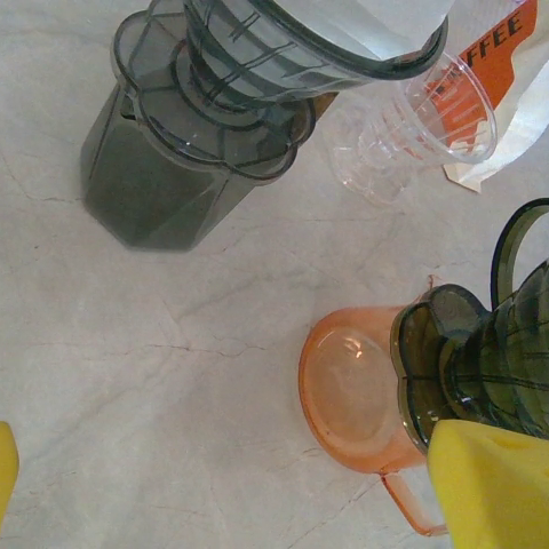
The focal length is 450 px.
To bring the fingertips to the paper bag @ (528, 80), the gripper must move 10.5 inches to the right, 2.2 inches up and 13.6 inches forward.
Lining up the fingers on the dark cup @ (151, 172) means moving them 1.2 inches to the left and 1.0 inches up.
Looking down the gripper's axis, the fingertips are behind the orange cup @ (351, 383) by 6.3 inches.
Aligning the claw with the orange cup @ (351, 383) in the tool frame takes 3.4 inches to the right and 4.6 inches down.
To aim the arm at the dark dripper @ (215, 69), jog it 0.1 inches to the left and 2.7 inches up.
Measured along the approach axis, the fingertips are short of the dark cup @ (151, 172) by 5.1 inches.
